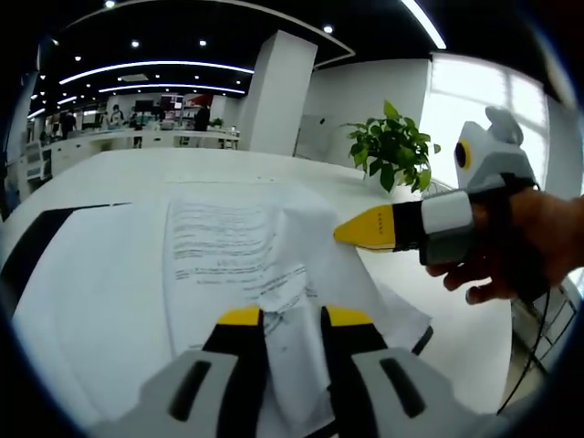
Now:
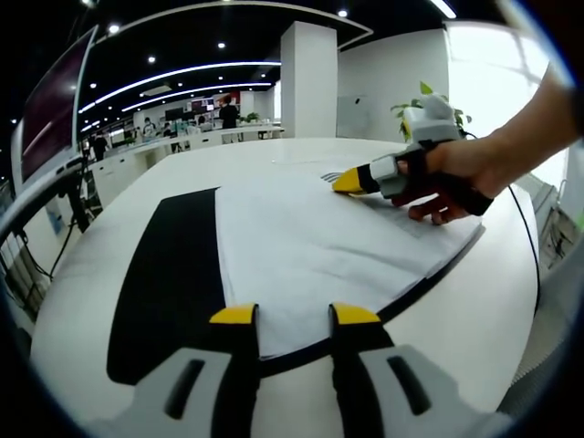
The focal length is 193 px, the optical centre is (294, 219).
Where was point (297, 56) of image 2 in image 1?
[270, 66]
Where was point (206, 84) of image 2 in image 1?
[182, 81]
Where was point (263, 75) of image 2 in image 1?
[238, 82]
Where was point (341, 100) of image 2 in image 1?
[306, 119]
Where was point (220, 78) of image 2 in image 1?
[196, 77]
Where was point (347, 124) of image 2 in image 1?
[307, 144]
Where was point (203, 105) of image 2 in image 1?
[171, 102]
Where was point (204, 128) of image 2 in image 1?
[165, 126]
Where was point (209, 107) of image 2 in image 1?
[177, 105]
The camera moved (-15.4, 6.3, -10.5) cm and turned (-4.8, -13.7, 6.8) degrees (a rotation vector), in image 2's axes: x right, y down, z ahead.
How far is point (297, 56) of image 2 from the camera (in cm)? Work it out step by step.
Match in image 1: (270, 66)
Lens distortion: too large to triangulate
Depth by eye: about 203.5 cm
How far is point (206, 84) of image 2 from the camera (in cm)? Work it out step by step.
Match in image 1: (182, 81)
Lens distortion: too large to triangulate
Depth by eye: about 478.1 cm
